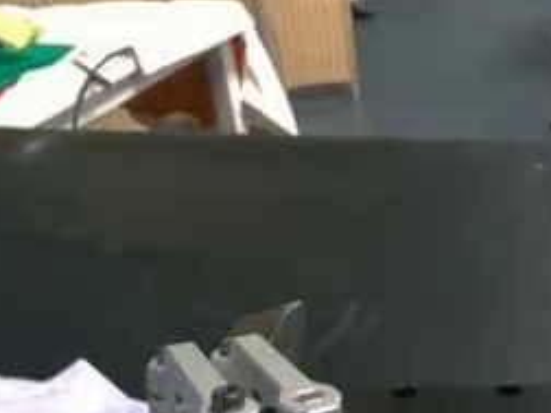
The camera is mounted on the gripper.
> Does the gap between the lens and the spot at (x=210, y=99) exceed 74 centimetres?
yes
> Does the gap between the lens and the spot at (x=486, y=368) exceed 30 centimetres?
yes
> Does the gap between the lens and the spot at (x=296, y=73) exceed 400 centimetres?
no
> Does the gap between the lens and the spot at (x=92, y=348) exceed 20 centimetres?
yes
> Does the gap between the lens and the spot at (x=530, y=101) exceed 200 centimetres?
yes
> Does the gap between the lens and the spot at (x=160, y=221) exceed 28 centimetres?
yes
